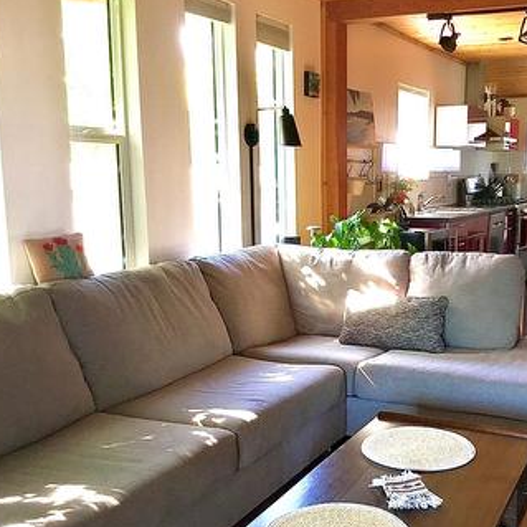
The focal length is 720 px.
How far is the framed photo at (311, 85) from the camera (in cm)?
491.4
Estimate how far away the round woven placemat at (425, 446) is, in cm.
227.3
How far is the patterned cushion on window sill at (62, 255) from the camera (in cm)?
301.4
